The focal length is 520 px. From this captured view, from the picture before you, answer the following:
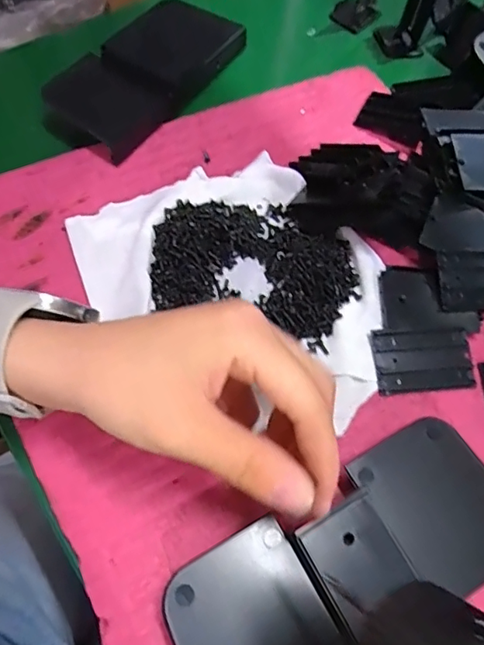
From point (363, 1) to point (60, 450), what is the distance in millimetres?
411

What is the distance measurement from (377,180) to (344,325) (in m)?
0.09

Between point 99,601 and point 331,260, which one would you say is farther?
point 331,260

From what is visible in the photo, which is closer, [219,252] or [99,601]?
[99,601]

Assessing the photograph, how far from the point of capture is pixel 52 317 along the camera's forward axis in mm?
228

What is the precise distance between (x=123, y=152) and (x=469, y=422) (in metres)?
0.27

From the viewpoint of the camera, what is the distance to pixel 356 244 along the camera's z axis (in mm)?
312

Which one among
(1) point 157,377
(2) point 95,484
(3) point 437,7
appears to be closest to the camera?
(1) point 157,377

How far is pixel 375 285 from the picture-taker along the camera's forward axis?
1.014ft

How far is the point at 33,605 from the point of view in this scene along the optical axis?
404 mm

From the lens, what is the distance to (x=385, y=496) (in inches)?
9.84

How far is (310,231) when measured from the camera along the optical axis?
1.036 ft

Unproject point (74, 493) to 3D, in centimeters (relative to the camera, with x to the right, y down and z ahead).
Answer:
(-8.0, 8.1, 25.4)

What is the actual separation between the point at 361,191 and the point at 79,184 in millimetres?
174

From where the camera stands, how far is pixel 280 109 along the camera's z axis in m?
0.36

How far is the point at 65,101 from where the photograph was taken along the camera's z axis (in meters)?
0.37

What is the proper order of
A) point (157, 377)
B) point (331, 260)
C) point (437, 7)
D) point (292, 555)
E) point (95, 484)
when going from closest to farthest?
point (157, 377) < point (292, 555) < point (95, 484) < point (331, 260) < point (437, 7)

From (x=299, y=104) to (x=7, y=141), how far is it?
233mm

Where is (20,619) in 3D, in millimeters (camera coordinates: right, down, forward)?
(-161, 215, 391)

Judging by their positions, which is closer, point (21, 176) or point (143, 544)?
point (143, 544)

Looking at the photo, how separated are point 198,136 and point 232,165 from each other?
3.0 centimetres

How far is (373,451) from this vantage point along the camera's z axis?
0.26 meters

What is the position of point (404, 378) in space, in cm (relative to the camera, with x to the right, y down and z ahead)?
(8.8, 3.0, 28.8)
